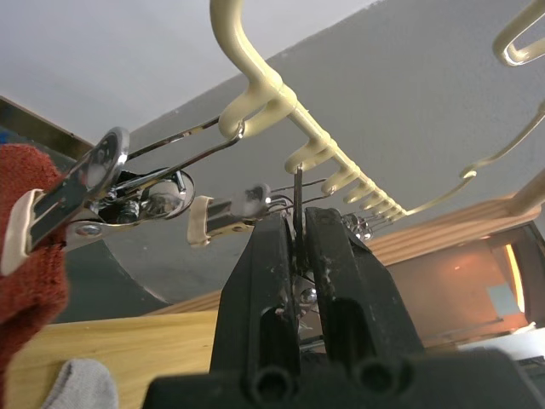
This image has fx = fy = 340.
[request] The point at <249, 68> — depth? Answer in a sentence.
[reply] The camera is 111 mm from the point at <249, 68>.
[request] Do you think the point at <283, 221> or the point at <326, 319> is closer to the camera? Answer in a sentence.
[reply] The point at <326, 319> sits closer.
[request] Distance of the point at <272, 272> from the lens? Tell me briefly.
[reply] Approximately 73 mm.
[request] Estimate the distance between the camera and the point at <265, 296>. Tell me briefly.
[reply] 67 mm, roughly.
